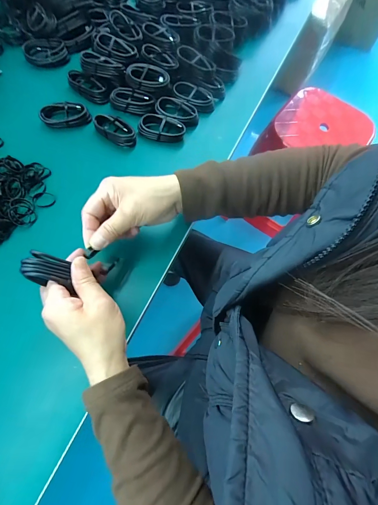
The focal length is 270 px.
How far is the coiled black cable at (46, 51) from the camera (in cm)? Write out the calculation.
Edge pixels: (23, 53), (68, 53)
Actual size ≈ 7.9 cm
Size in pixels = 68 - 23 = 45 px
Depth = focal length · actual size / size in pixels = 270 · 7.9 / 45 = 47.4 cm
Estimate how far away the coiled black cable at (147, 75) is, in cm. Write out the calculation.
Edge pixels: (125, 72), (170, 81)
Actual size ≈ 7.6 cm
Size in pixels = √((170 - 125)² + (81 - 72)²) = 46 px
Depth = focal length · actual size / size in pixels = 270 · 7.6 / 46 = 44.6 cm
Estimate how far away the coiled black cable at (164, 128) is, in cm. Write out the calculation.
Edge pixels: (139, 122), (184, 135)
Actual size ≈ 7.6 cm
Size in pixels = √((184 - 139)² + (135 - 122)²) = 47 px
Depth = focal length · actual size / size in pixels = 270 · 7.6 / 47 = 43.7 cm
